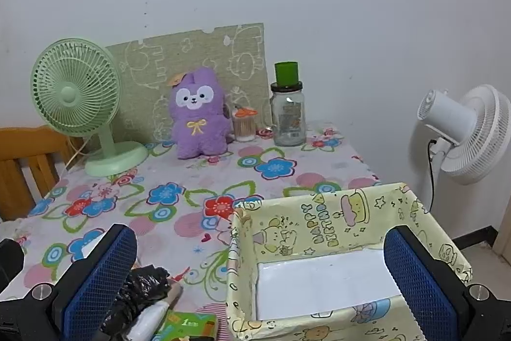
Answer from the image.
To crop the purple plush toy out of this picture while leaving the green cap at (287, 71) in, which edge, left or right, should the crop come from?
left

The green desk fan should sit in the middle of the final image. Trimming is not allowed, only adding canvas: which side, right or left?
left

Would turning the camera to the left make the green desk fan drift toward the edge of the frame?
no

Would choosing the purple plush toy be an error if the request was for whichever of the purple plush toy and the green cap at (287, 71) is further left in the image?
no

